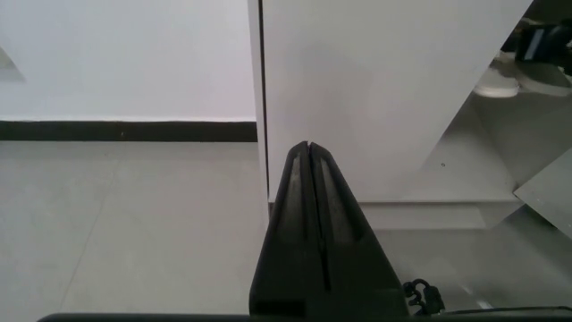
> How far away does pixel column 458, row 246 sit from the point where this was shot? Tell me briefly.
Pixel column 458, row 246 sits about 23 inches away.
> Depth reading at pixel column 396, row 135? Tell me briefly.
Approximately 14 inches.
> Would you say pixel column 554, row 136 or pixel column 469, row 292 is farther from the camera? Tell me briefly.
Pixel column 469, row 292, I'd say.
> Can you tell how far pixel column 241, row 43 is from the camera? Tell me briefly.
Roughly 20 inches from the viewpoint.
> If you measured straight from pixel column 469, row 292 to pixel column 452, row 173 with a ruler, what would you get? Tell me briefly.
Just about 9 inches.
